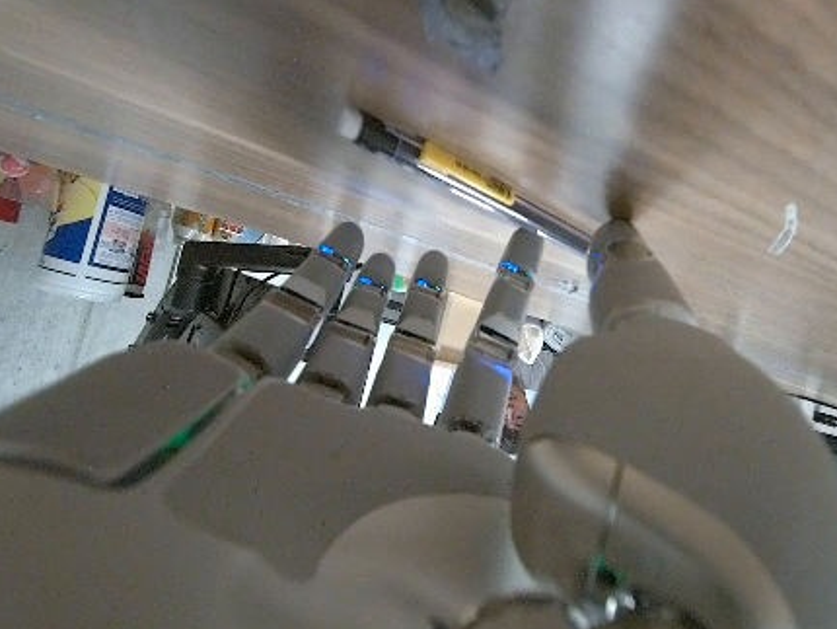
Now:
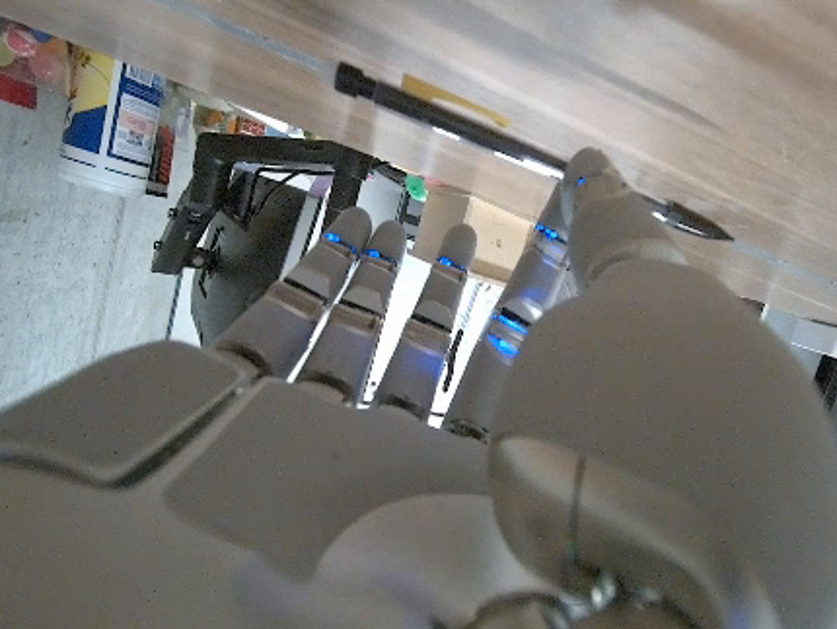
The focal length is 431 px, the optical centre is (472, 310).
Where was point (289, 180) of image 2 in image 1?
[270, 279]
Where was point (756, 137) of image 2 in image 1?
[704, 280]
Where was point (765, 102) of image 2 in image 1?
[709, 262]
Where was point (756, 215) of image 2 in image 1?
[712, 322]
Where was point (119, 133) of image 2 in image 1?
[102, 242]
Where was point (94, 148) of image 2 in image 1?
[75, 259]
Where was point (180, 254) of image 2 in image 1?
hidden
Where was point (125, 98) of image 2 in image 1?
[111, 210]
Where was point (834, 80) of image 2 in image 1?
[758, 257]
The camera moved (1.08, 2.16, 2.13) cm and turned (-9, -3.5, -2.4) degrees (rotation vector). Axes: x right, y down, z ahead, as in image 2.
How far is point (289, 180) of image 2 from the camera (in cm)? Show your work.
Match in image 1: (270, 279)
Lens distortion: small, but non-square pixels can throw off triangulation
Depth by eye ≈ 71.3 cm
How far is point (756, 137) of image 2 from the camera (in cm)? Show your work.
Match in image 1: (704, 280)
Lens distortion: small, but non-square pixels can throw off triangulation
Depth by eye ≈ 15.7 cm
